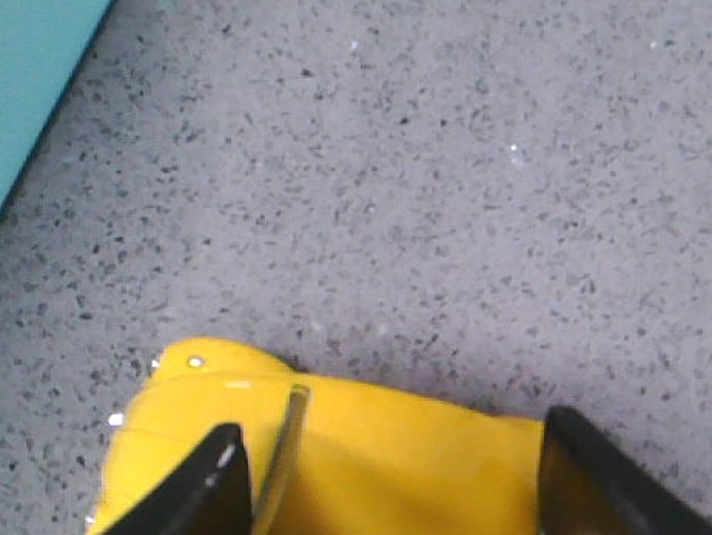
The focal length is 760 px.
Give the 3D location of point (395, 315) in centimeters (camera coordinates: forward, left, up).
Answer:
(17.9, -0.9, -1.1)

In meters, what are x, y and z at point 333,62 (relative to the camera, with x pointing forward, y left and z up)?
(0.212, 0.006, 0.057)

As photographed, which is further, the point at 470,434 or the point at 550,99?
the point at 550,99

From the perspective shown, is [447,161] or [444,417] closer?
[444,417]

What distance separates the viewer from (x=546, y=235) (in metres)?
0.188

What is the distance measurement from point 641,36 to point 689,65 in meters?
0.016

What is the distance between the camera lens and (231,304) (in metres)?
0.181

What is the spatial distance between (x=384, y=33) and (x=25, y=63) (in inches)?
3.70

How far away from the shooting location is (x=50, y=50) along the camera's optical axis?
7.55 inches

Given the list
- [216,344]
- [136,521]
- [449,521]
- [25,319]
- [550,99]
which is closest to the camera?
[136,521]

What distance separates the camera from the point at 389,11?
22.0cm

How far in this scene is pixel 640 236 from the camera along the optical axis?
0.616 ft

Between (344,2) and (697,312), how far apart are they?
0.130 metres

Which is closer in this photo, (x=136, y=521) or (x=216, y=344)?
(x=136, y=521)

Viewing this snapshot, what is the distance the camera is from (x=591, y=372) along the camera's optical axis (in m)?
0.173

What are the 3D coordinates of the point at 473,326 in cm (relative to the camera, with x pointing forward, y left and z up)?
(17.8, -2.8, -1.4)

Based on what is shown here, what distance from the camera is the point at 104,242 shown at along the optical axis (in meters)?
0.188

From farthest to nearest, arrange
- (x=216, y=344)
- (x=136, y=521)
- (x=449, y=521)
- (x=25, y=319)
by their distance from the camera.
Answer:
(x=25, y=319), (x=216, y=344), (x=449, y=521), (x=136, y=521)

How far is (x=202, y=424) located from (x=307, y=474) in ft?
0.080

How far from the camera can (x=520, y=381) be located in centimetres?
17.2

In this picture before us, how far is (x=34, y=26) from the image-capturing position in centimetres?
18.2

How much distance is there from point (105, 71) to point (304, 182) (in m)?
0.065

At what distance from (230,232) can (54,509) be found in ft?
0.237
